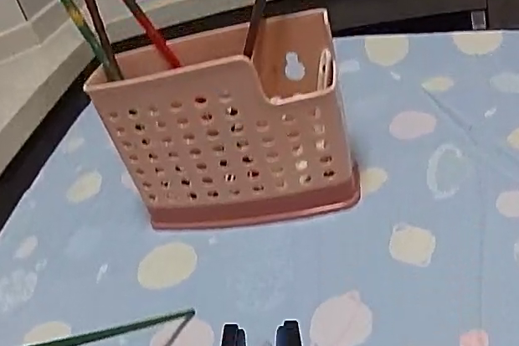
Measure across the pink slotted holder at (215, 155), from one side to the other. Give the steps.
Physical size ~ 15.8 cm
Edge pixels: (202, 33), (238, 225)
Apparent size = sqrt((238 - 202)**2 + (225 - 33)**2) = 195 px
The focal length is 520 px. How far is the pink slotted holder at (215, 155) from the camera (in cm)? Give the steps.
Depth = focal length * physical size / apparent size = 520 * 15.8 / 195 = 42.1 cm
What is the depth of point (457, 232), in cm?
35.5
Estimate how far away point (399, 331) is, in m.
0.310
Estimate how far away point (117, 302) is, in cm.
39.8
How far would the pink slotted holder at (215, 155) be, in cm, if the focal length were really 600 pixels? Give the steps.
Depth = focal length * physical size / apparent size = 600 * 15.8 / 195 = 48.6 cm
